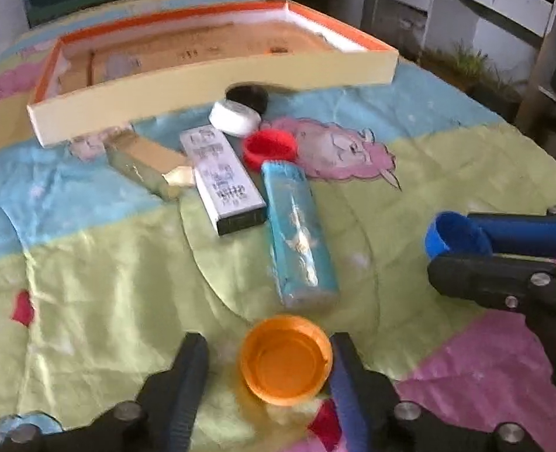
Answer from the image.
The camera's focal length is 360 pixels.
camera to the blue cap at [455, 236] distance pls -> 143 millimetres.
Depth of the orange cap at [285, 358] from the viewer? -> 115 millimetres.
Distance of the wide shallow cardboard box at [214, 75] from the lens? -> 230 millimetres.
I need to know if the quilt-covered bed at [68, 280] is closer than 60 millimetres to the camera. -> No.
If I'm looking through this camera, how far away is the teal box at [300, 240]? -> 146 millimetres.
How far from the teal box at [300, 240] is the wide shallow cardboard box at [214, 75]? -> 148 millimetres.
